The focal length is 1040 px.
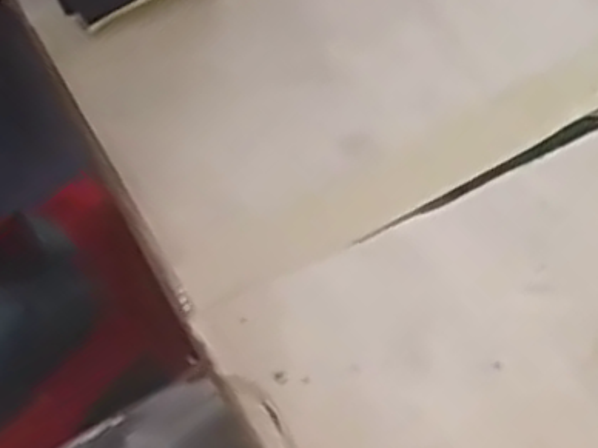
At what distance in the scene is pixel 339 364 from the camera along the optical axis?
1.733 ft

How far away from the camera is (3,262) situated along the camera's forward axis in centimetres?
139.9

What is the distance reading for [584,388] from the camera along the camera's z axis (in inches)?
19.79

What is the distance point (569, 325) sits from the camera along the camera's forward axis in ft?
1.709

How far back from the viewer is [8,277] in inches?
55.11

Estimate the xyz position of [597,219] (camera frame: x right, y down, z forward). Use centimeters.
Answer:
(16.2, -0.2, 55.3)

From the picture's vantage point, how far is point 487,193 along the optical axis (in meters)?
0.579

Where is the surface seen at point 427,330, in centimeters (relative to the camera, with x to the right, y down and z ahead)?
(6.6, 5.3, 53.3)

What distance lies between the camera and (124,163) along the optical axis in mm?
605

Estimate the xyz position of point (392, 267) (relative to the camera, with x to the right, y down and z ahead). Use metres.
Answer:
(0.051, 0.022, 0.560)

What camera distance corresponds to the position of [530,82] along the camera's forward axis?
619mm

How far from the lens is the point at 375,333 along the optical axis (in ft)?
1.757
